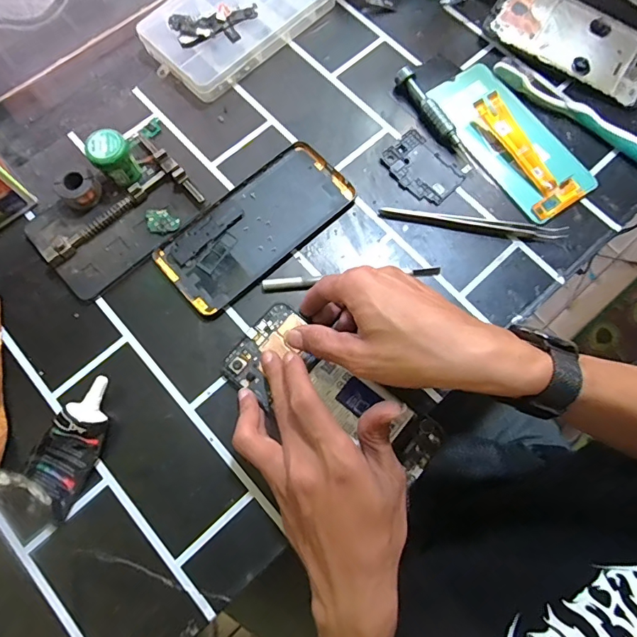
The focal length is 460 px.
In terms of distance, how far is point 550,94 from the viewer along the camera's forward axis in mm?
415

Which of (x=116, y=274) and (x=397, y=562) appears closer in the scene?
(x=397, y=562)

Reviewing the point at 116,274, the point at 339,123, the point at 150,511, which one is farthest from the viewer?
the point at 339,123

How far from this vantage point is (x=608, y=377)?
0.880ft

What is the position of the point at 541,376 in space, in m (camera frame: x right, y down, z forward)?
(0.119, 0.031, 0.244)

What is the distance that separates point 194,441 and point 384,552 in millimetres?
149

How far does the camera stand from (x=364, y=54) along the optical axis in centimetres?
43.2

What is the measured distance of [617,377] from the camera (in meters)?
0.271

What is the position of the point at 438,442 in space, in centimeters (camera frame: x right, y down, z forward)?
(8.5, 8.7, 32.3)

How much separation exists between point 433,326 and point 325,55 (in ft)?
1.023

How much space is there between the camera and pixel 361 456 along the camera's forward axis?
0.901ft

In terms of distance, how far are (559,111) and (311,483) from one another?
1.244 ft

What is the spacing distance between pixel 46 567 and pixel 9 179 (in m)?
0.284

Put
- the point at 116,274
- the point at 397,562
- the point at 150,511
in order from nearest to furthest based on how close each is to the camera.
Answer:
the point at 397,562 → the point at 150,511 → the point at 116,274

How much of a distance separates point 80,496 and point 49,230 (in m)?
0.209

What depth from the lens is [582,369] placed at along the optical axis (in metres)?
0.261

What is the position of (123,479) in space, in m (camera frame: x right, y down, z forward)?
(-0.138, 0.113, 0.323)

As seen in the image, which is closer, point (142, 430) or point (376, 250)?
point (142, 430)

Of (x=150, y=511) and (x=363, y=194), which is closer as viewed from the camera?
(x=150, y=511)

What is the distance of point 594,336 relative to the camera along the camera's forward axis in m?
1.140

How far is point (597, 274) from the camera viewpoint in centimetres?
121.1

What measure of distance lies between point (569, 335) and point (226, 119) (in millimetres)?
1101

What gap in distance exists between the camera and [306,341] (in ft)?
1.001
